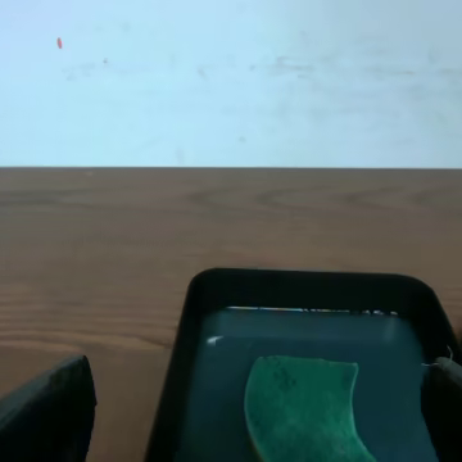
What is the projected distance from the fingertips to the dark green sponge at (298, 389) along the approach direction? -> ~110 mm
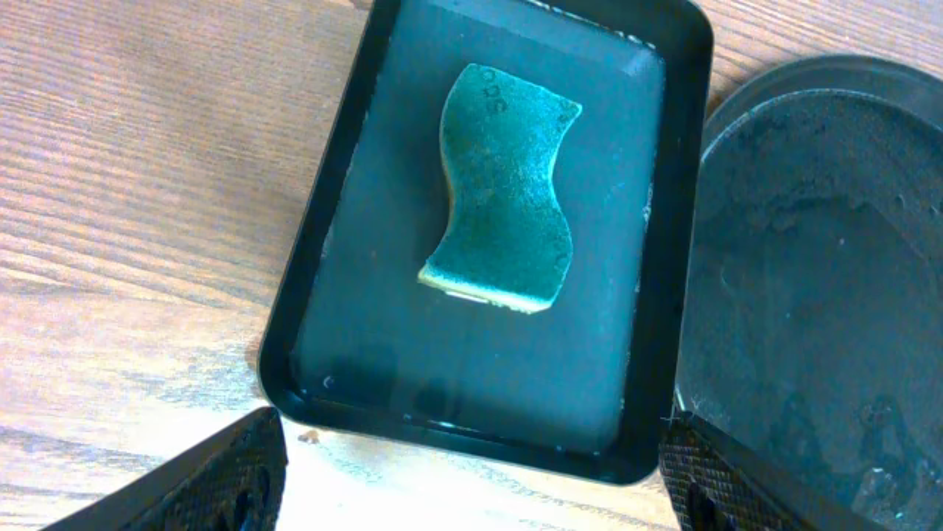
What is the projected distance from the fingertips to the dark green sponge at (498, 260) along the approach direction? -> ~136 mm
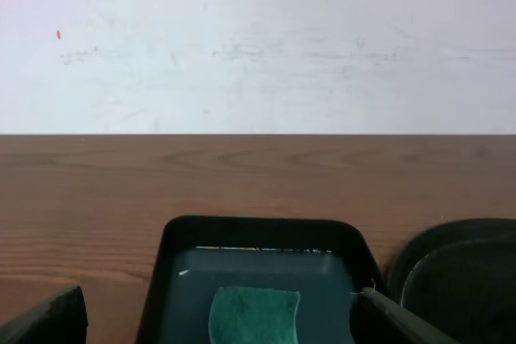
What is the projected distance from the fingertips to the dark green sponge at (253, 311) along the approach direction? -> ~110 mm
